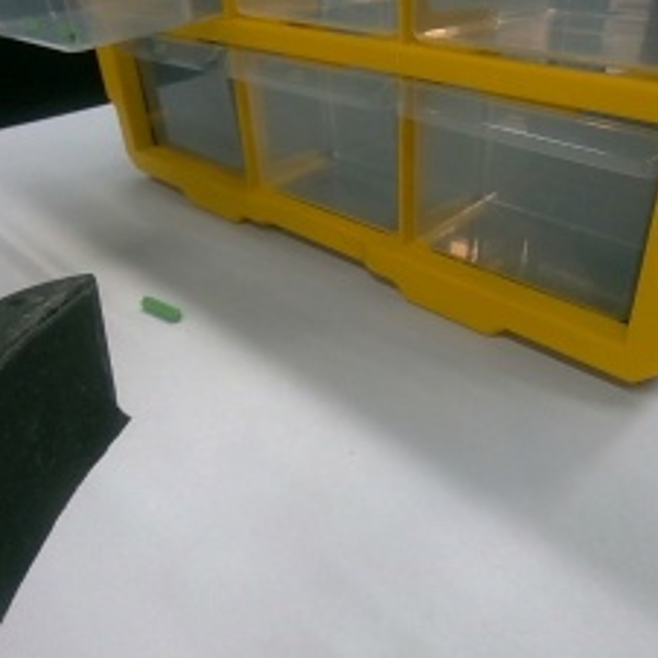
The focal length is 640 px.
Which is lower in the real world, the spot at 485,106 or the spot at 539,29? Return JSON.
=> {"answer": "spot at 485,106"}
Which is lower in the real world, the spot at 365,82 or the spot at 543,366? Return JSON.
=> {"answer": "spot at 543,366"}
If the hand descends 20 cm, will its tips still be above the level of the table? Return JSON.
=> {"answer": false}
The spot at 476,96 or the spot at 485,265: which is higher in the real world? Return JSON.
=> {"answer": "spot at 476,96"}
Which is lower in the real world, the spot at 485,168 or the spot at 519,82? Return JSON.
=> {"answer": "spot at 485,168"}
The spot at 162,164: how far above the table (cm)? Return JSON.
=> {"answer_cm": 2}
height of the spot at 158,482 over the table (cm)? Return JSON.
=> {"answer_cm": 0}
